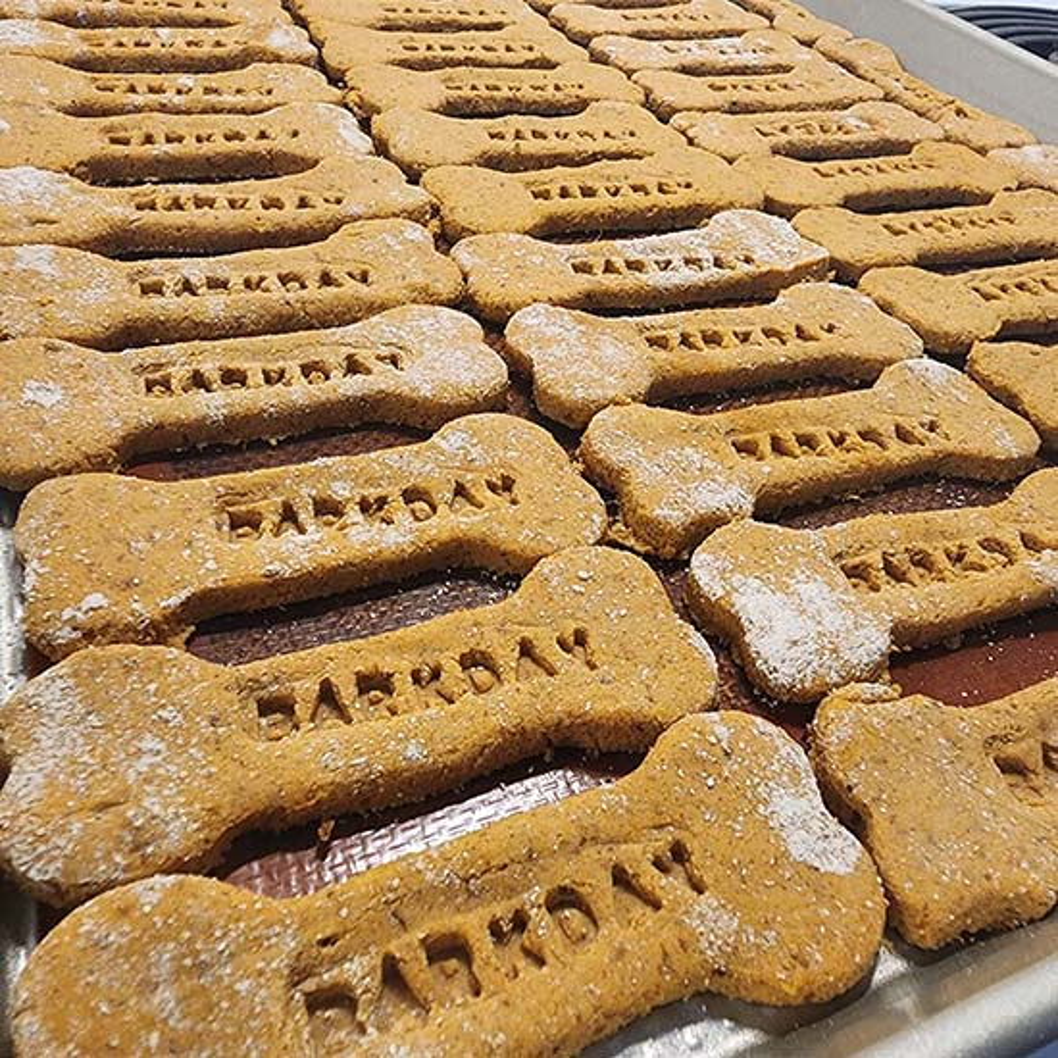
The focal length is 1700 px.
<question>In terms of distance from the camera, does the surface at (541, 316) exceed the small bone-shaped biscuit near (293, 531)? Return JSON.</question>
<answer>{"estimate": true}</answer>
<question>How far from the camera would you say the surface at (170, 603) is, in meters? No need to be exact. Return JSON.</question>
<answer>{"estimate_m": 0.26}</answer>
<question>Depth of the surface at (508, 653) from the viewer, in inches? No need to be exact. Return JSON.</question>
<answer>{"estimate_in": 10}</answer>
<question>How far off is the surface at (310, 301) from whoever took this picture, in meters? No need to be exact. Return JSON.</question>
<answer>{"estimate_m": 0.32}</answer>
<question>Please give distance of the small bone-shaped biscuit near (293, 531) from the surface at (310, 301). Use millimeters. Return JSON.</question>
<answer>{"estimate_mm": 64}</answer>
